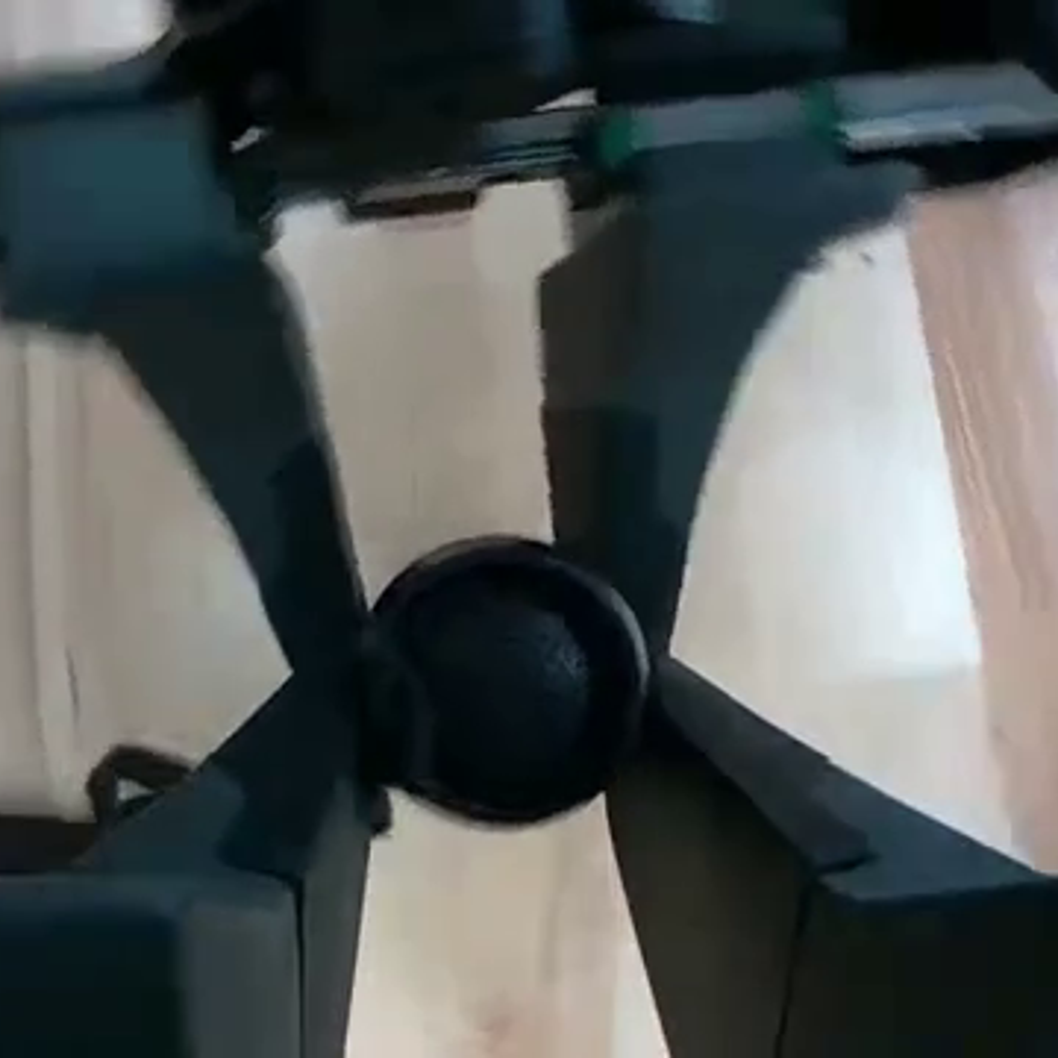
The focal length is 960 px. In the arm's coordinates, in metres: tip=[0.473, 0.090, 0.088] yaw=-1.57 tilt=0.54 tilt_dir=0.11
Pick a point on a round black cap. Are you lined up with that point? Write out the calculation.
Round black cap: at (495, 683)
Going straight down, the gripper lands at: (516, 694)
Error right in the picture: about -0.003 m
Error up in the picture: about 0.001 m
Picture right, in the arm's axes = (cos(yaw), sin(yaw)) = (cos(-1.57), sin(-1.57)) = (0.001, -1.000)
Picture up, in the arm's axes = (-sin(yaw), cos(yaw)) = (1.000, 0.001)
Move = error right * picture right + error up * picture up = -0.003 * (0.001, -1.000) + 0.001 * (1.000, 0.001) = (0.001, 0.003) m
Goal = tip + move = (0.473, 0.090) + (0.001, 0.003) = (0.474, 0.093) m
Length of the move = sqrt(0.001^2 + 0.003^2) = 0.003 m
Lined up (within 0.02 m)? 0.003 < 0.02, so yes
